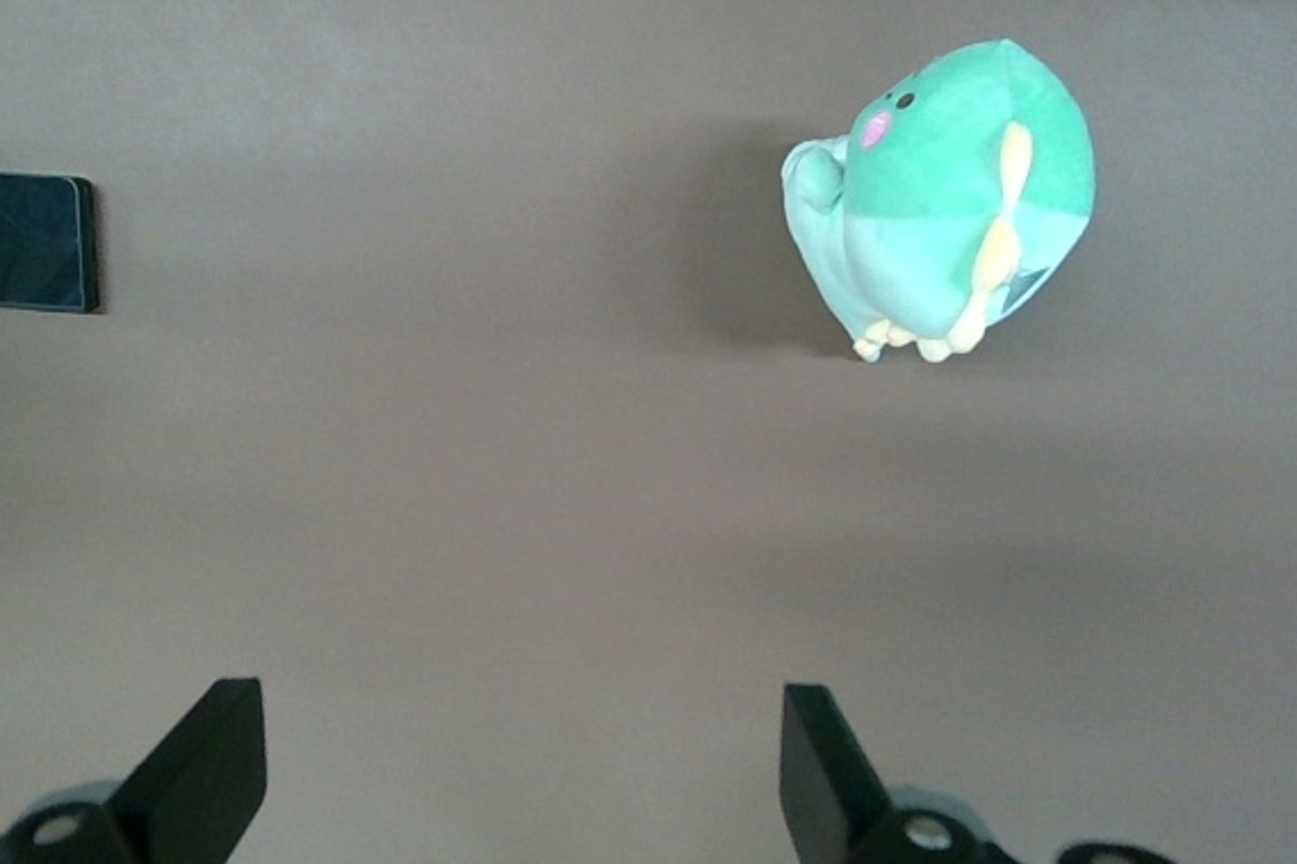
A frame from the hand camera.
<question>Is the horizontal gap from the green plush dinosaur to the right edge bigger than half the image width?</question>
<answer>no</answer>
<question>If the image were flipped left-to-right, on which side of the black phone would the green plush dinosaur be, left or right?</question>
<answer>left</answer>
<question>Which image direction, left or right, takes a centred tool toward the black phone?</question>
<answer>left</answer>
